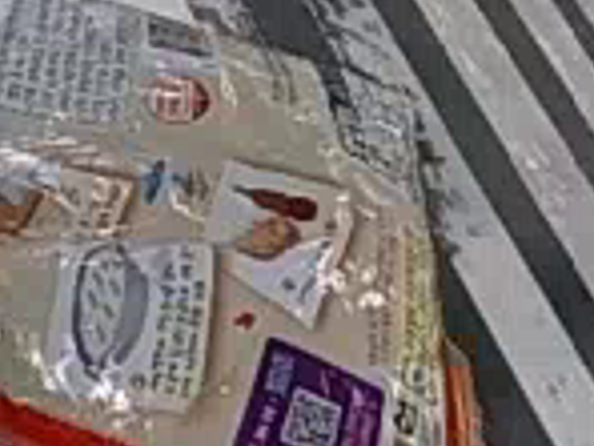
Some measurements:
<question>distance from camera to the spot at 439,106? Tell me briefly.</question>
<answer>From the lens, the spot at 439,106 is about 292 centimeters away.</answer>
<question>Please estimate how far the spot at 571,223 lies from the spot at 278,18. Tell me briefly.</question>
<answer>Straight-line distance, the spot at 571,223 to the spot at 278,18: 131 centimeters.</answer>
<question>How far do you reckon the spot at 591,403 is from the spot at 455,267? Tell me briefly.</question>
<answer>A string stretched from the spot at 591,403 to the spot at 455,267 would measure 55 centimeters.</answer>
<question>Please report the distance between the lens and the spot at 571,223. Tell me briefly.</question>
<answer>The distance from the camera to the spot at 571,223 is 318 centimeters.</answer>
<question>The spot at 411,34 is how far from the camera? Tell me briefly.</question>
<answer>The spot at 411,34 is at a depth of 306 centimeters.</answer>
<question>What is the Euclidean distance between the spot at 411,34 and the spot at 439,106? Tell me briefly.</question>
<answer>The distance of the spot at 411,34 from the spot at 439,106 is about 30 centimeters.</answer>
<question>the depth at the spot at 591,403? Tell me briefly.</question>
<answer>The camera is separated from the spot at 591,403 by 258 centimeters.</answer>
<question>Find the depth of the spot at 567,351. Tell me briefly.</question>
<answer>From where the picture was taken, the spot at 567,351 is about 265 centimeters away.</answer>
